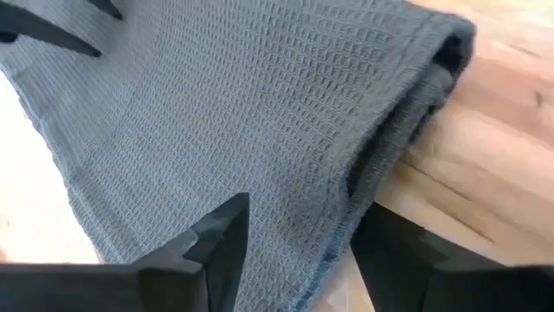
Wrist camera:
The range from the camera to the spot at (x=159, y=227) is 149 millimeters.
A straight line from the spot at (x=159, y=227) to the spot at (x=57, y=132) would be 132 millimeters long.
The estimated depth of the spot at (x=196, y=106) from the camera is 153 millimeters.
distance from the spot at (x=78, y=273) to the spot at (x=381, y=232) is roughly 74 millimeters
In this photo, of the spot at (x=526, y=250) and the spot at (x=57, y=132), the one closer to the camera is the spot at (x=526, y=250).
